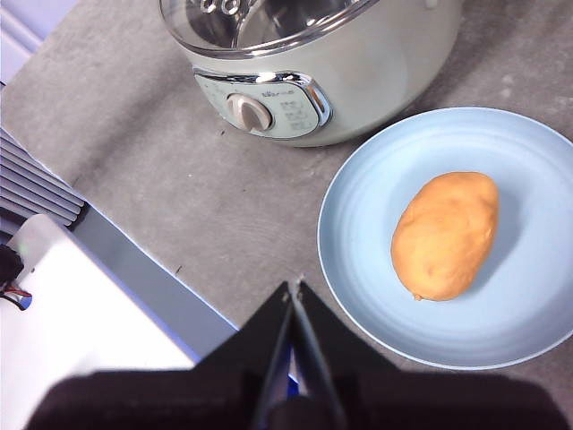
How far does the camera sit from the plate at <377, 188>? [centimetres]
34.9 cm
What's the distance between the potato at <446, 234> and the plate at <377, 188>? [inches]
4.0 in
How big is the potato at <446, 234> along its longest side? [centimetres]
9.4 cm
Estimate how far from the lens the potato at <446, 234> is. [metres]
0.256 m
